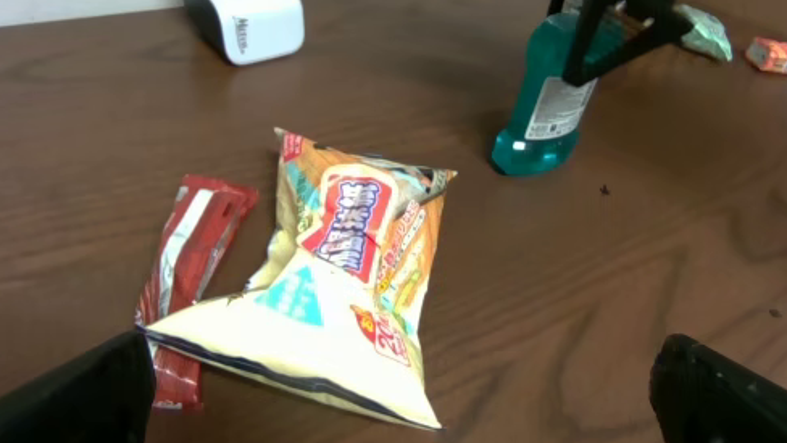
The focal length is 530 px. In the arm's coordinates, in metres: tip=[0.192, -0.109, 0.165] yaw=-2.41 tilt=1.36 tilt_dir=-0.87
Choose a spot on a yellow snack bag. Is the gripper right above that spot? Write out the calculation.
Yellow snack bag: at (315, 332)
Where the gripper would land: below the picture
Gap right in the picture ≈ -0.020 m
Gap up in the picture ≈ 0.085 m
Picture right, in the arm's axes = (cos(yaw), sin(yaw)) = (cos(-2.41), sin(-2.41)) = (-0.744, -0.668)
Picture up, in the arm's axes = (-sin(yaw), cos(yaw)) = (0.668, -0.744)
Move = gap right * picture right + gap up * picture up = -0.020 * (-0.744, -0.668) + 0.085 * (0.668, -0.744) = (0.072, -0.050) m
Goal = tip + move = (0.192, -0.109) + (0.072, -0.050) = (0.264, -0.159) m
Length of the move = sqrt(0.072^2 + (-0.050)^2) = 0.088 m
Lined up (within 0.02 m)? 0.088 >= 0.02, so no
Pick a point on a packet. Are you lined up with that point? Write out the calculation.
Packet: at (213, 203)
Where the gripper would land: below the picture
Gap right in the picture ≈ -0.100 m
Gap up in the picture ≈ 0.207 m
Picture right, in the arm's axes = (cos(yaw), sin(yaw)) = (cos(-2.41), sin(-2.41)) = (-0.744, -0.668)
Picture up, in the arm's axes = (-sin(yaw), cos(yaw)) = (0.668, -0.744)
Move = gap right * picture right + gap up * picture up = -0.100 * (-0.744, -0.668) + 0.207 * (0.668, -0.744) = (0.213, -0.087) m
Goal = tip + move = (0.192, -0.109) + (0.213, -0.087) = (0.405, -0.196) m
Length of the move = sqrt(0.213^2 + (-0.087)^2) = 0.230 m
Lined up (within 0.02 m)? 0.230 >= 0.02, so no
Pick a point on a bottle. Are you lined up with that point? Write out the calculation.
Bottle: at (536, 139)
Where the gripper would land: below the picture
Gap right in the picture ≈ 0.130 m
Gap up in the picture ≈ 0.293 m
Picture right, in the arm's axes = (cos(yaw), sin(yaw)) = (cos(-2.41), sin(-2.41)) = (-0.744, -0.668)
Picture up, in the arm's axes = (-sin(yaw), cos(yaw)) = (0.668, -0.744)
Move = gap right * picture right + gap up * picture up = 0.130 * (-0.744, -0.668) + 0.293 * (0.668, -0.744) = (0.099, -0.305) m
Goal = tip + move = (0.192, -0.109) + (0.099, -0.305) = (0.291, -0.414) m
Length of the move = sqrt(0.099^2 + (-0.305)^2) = 0.321 m
Lined up (within 0.02 m)? 0.321 >= 0.02, so no
